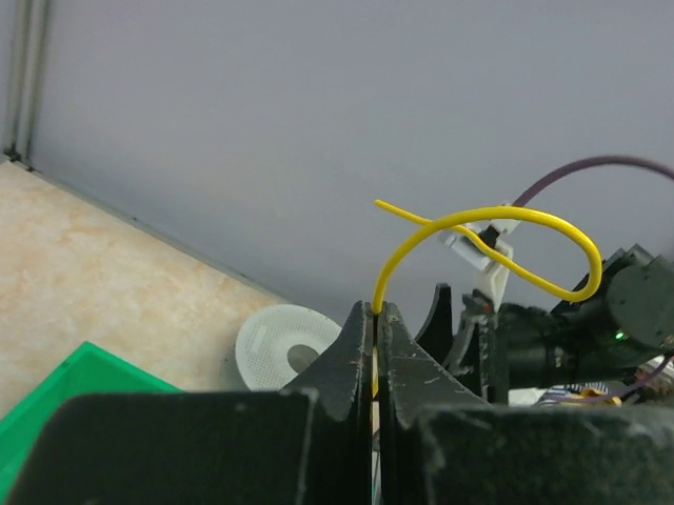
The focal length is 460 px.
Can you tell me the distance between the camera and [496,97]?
2.047 feet

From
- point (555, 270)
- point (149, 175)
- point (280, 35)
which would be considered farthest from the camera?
point (149, 175)

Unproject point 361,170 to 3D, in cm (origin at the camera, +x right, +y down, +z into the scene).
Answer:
(4.1, -13.0, 72.4)

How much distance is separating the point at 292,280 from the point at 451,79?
45.1 cm

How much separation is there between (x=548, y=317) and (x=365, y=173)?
43.6 cm

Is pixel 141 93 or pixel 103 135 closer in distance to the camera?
pixel 141 93

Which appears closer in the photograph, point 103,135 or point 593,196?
point 593,196

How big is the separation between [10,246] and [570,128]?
792 millimetres

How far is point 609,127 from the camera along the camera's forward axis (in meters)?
0.61

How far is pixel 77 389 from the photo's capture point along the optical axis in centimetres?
52.3

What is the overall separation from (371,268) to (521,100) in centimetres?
37.2

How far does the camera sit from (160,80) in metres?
0.71

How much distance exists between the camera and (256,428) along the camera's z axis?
0.04 meters

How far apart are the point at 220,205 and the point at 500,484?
2.657ft

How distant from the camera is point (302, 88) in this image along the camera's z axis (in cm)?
67.4

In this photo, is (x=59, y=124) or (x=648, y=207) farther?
(x=59, y=124)

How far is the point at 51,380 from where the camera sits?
0.46 metres

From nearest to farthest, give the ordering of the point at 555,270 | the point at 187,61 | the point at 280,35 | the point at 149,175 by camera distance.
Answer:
the point at 280,35 < the point at 187,61 < the point at 555,270 < the point at 149,175

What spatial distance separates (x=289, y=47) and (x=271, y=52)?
27 mm

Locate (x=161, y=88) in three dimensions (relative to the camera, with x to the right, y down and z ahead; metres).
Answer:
(-0.266, -0.251, 0.718)

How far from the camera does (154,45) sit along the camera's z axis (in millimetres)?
685

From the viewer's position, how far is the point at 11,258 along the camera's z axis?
635 mm

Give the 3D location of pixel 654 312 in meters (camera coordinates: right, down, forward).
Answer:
(0.199, 0.038, 0.267)
